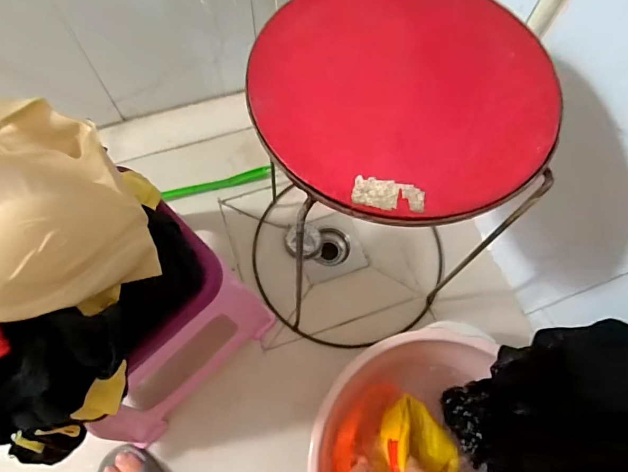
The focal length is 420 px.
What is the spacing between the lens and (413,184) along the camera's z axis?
0.333 meters

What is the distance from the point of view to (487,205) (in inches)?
13.15

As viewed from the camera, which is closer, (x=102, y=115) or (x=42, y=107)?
(x=42, y=107)

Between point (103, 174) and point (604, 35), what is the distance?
54.2 centimetres

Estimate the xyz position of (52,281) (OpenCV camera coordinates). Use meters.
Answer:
(-0.193, 0.034, 0.303)

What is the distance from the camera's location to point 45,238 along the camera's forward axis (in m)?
0.300

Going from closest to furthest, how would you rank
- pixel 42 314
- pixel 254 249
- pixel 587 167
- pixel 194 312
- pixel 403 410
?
pixel 42 314
pixel 194 312
pixel 587 167
pixel 403 410
pixel 254 249

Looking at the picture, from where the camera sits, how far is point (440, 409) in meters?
0.694

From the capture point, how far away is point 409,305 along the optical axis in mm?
772

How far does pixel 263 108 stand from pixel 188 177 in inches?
20.37

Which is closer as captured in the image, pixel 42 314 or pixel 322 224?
pixel 42 314

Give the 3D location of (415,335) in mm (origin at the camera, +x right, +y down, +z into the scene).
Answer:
(146, 143, 602)

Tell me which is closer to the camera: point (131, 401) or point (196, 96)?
point (131, 401)

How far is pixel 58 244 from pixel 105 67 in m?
0.613

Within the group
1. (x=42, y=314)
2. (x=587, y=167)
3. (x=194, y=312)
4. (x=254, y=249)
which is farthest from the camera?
(x=254, y=249)

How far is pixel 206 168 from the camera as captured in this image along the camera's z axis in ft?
2.778

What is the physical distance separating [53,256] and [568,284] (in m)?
0.672

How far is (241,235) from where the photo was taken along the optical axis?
0.815 metres

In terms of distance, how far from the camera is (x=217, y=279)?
1.615ft

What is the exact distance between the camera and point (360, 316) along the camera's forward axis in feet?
2.506

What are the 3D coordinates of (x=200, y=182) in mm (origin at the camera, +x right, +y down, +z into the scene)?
(-227, -107, 835)

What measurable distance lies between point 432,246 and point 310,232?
0.238 m

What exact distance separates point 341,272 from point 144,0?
0.608 metres
